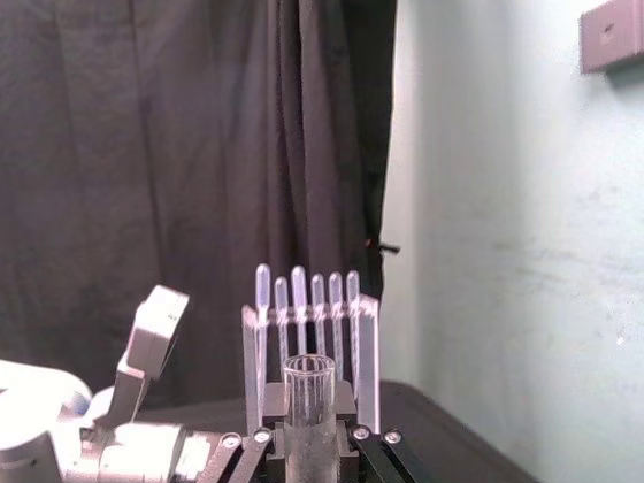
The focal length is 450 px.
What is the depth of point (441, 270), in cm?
110.6
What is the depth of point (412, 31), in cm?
115.4
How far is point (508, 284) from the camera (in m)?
0.875
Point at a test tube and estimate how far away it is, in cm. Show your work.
Location: (311, 424)
Edge pixels: (285, 422), (334, 421)
Apparent size = √((334 − 285)² + (422 − 421)²) = 49 px
True size ≈ 1.6 cm
Depth = focal length × true size / apparent size = 450 × 1.6 / 49 = 14.7 cm
